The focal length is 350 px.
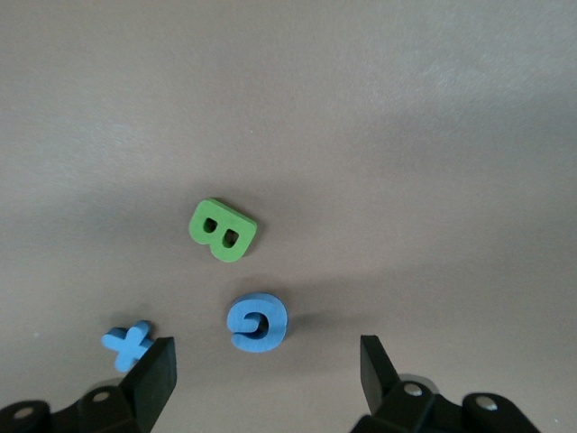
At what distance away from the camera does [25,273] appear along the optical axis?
193mm

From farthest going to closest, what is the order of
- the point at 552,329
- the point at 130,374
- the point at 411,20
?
the point at 552,329 → the point at 411,20 → the point at 130,374

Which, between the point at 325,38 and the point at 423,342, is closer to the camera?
the point at 325,38

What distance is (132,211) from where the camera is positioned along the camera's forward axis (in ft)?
0.60

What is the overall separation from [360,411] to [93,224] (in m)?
0.18

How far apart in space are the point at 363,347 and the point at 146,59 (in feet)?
0.54

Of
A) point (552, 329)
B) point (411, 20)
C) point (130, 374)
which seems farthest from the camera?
point (552, 329)

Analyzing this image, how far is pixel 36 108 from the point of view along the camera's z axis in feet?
0.57

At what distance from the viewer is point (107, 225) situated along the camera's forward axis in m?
0.18

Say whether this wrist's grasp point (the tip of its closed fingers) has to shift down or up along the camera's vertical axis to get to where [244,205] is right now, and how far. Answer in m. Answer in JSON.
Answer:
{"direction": "up", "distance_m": 0.066}

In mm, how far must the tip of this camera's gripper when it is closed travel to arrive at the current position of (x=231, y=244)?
53

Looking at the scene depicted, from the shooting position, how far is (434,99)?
0.16 meters

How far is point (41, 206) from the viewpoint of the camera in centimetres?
18.5

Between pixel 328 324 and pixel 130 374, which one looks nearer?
pixel 130 374

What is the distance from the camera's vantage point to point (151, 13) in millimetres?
162

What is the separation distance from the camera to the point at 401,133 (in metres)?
0.17

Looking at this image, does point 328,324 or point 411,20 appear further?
point 328,324

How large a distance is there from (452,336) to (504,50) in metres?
0.14

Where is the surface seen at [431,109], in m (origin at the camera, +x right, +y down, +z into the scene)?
(0.067, -0.051, 0.165)

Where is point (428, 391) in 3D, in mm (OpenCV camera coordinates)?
(42, 53, 105)

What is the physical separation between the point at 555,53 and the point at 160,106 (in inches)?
7.32

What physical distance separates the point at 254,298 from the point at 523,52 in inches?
6.82

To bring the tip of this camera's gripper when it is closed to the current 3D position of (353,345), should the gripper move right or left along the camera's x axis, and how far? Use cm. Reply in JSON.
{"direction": "right", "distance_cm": 4.6}

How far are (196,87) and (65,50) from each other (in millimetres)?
66

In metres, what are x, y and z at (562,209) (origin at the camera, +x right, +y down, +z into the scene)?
(0.135, -0.004, 0.172)

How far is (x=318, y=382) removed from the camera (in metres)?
0.20

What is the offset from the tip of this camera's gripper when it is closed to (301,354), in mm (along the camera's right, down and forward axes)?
(17, 17, 32)
